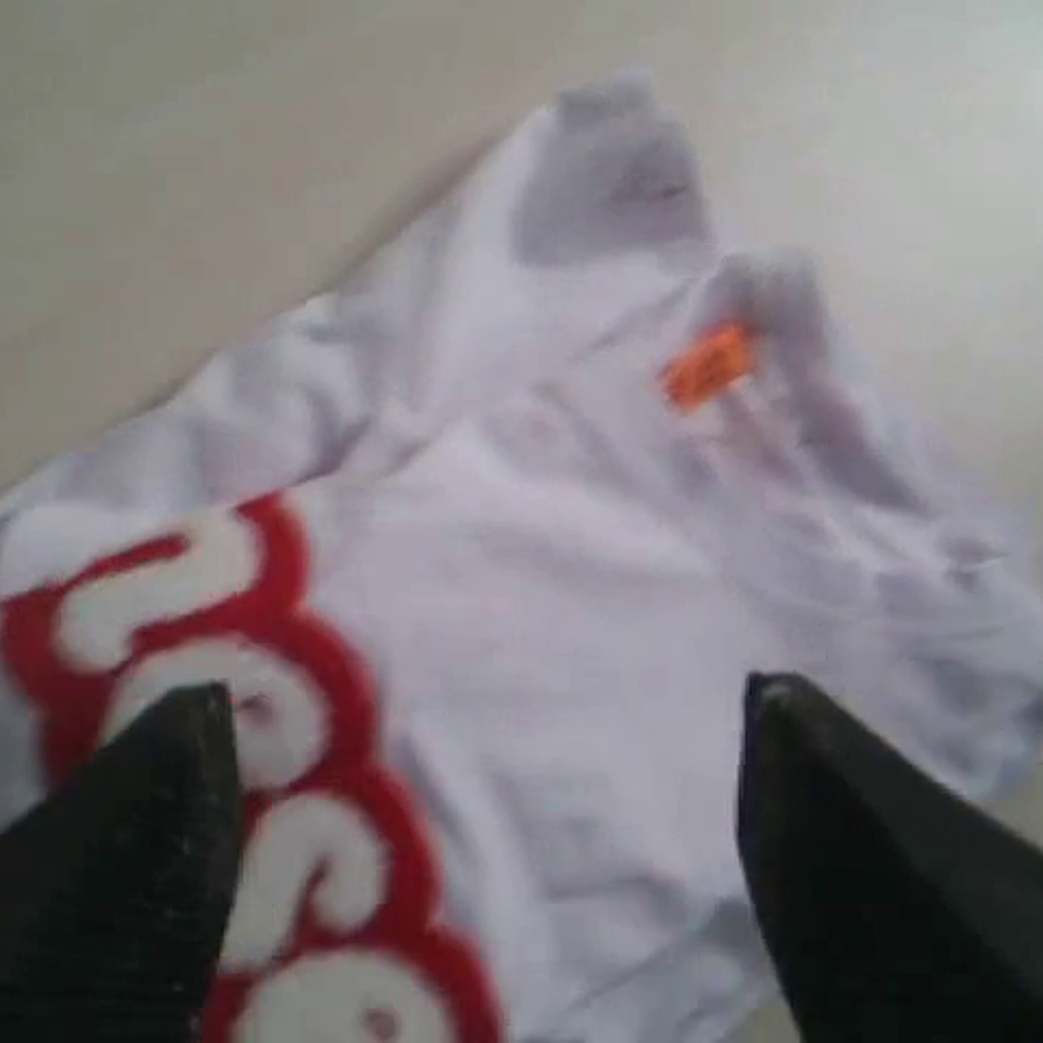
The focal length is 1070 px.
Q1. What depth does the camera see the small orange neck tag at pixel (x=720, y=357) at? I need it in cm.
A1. 34.2

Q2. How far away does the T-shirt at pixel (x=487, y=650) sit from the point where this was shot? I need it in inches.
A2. 11.0

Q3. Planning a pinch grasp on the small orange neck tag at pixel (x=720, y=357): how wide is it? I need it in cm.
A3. 1.8

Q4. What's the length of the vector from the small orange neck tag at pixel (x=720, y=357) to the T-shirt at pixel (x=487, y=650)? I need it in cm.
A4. 12.8

